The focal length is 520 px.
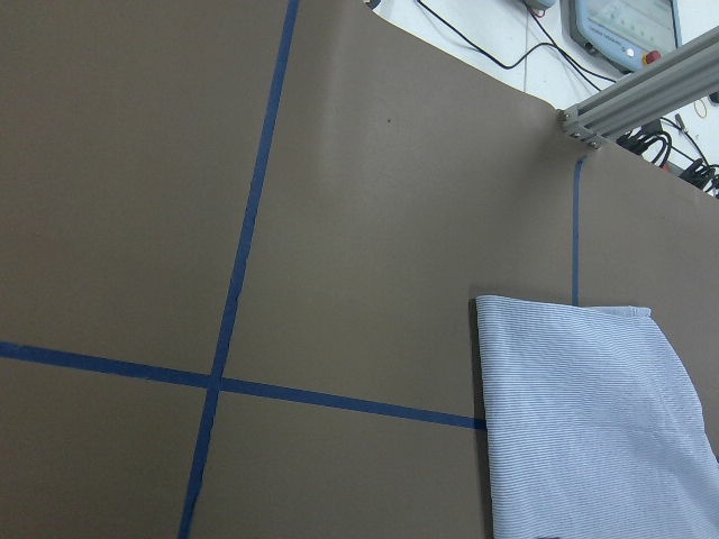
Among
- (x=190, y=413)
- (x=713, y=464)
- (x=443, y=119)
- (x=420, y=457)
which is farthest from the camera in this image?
(x=713, y=464)

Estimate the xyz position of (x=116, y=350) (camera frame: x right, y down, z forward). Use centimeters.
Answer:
(-17.4, 5.6, 37.3)

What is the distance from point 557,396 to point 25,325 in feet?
1.611

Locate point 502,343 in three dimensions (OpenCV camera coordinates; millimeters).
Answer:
(146, 72, 534)

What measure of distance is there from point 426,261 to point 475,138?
0.168 metres

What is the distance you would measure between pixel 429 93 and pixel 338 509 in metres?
0.425

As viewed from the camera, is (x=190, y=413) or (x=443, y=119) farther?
(x=443, y=119)

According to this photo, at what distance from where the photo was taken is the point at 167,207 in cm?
41.1

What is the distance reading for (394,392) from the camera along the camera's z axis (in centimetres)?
47.6

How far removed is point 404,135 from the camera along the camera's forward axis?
54.2cm

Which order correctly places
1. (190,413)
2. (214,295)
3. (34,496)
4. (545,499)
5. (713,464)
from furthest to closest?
(713,464)
(545,499)
(214,295)
(190,413)
(34,496)

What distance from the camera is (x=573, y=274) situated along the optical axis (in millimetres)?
624

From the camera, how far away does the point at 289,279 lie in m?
0.449

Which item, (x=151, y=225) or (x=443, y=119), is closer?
(x=151, y=225)

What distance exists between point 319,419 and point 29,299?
233 mm

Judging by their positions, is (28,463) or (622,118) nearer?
(28,463)

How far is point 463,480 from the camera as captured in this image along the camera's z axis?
0.492 m

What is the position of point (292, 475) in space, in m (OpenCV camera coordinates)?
(-0.054, 0.162, 0.416)

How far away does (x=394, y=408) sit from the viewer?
0.472m

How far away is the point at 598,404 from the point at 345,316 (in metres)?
0.319

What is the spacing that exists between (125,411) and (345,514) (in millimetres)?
194

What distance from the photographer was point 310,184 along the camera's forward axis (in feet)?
1.564

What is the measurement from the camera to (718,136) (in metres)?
1.080
